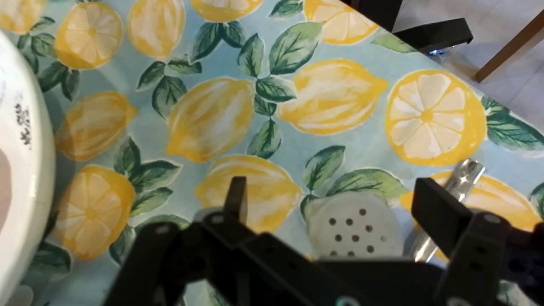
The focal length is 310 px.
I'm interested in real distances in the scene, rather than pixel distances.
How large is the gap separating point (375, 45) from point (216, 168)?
6.64 inches

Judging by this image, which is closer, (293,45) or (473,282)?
(473,282)

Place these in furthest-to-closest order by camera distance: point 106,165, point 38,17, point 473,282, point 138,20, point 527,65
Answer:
point 527,65
point 38,17
point 138,20
point 106,165
point 473,282

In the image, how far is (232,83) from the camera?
27.2 cm

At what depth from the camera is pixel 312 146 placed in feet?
0.820

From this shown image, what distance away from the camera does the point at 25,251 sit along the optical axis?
0.202 metres

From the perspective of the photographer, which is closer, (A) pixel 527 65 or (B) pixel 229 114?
(B) pixel 229 114

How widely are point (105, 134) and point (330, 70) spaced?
0.682 ft

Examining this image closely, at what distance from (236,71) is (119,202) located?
15.1 centimetres

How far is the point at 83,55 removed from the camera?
0.310 m

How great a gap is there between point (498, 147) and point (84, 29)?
1.273 feet

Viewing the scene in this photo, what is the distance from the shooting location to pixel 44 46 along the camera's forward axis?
321 millimetres

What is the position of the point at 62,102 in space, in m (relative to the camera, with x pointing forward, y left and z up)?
(0.301, 0.203, 0.049)

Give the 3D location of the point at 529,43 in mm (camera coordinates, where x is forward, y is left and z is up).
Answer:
(755, -621, 266)

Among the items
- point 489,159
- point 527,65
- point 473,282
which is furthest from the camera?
point 527,65

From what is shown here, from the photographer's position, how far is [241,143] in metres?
0.260

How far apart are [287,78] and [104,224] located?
198 mm

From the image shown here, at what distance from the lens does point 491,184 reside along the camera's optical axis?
0.223 m

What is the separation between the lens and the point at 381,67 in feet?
0.840

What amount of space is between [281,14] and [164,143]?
0.514ft

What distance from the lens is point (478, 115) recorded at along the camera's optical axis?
236mm

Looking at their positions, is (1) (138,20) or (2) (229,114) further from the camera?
(1) (138,20)

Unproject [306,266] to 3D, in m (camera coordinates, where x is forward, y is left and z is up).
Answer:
(0.086, -0.009, -0.031)
